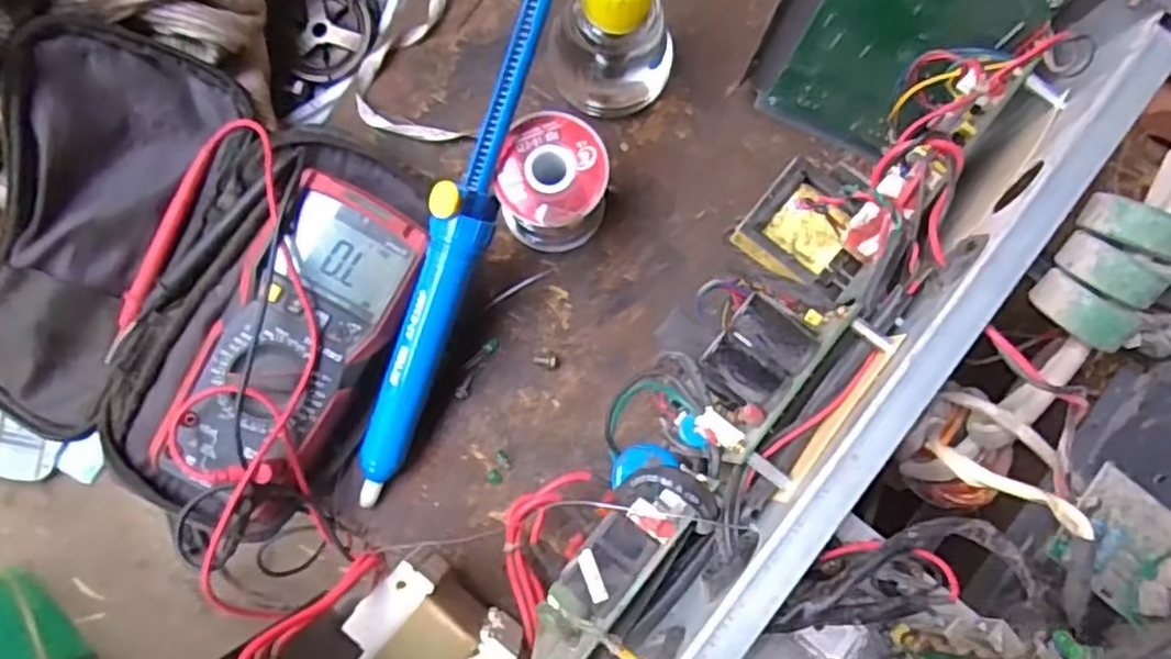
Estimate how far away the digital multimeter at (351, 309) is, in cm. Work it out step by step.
Edge pixels: (356, 185), (200, 487)
Physical size ≈ 18.9 cm
Size in pixels = √((356 − 200)² + (487 − 185)²) = 340 px
Focal length ≈ 730 px
Depth = focal length × physical size / size in pixels = 730 × 18.9 / 340 = 40.6 cm
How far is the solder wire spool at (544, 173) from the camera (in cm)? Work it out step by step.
Edge pixels: (551, 111), (551, 253)
Physical size ≈ 8.3 cm
Size in pixels = 253 − 111 = 142 px
Depth = focal length × physical size / size in pixels = 730 × 8.3 / 142 = 42.7 cm
